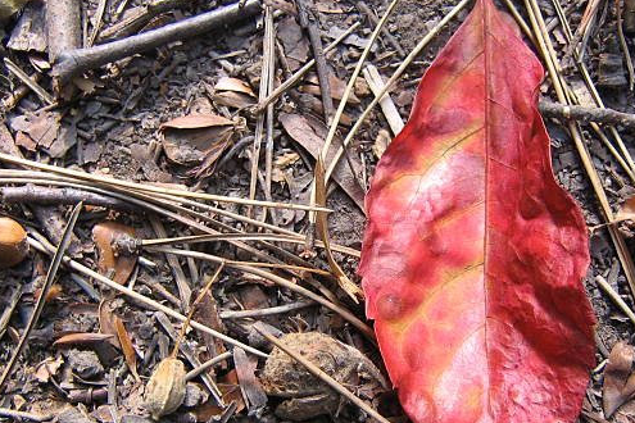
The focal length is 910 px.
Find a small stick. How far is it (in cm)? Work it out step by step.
Location: (141, 299)
Opposite edges: (28, 242), (264, 355)
Size in pixels = √((264 - 28)² + (355 - 242)²) = 262 px
Real size ≈ 4.2 cm
Distance = focal length · real size / size in pixels = 910 · 4.2 / 262 = 14.6 cm
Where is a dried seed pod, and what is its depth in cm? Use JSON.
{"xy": [166, 387], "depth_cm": 13.7}
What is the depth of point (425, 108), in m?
0.145
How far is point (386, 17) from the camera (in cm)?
15.9
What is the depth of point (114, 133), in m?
0.153
